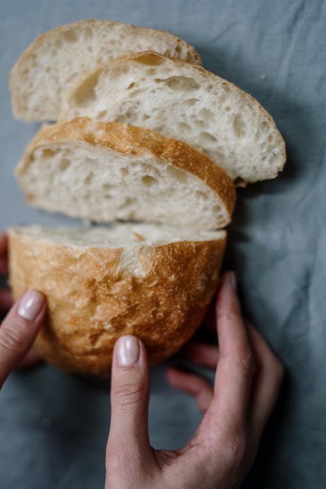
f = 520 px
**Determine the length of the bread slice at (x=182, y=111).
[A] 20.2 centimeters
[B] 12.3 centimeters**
B

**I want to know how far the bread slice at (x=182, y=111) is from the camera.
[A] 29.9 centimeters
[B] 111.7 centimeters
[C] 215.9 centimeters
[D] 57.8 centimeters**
A

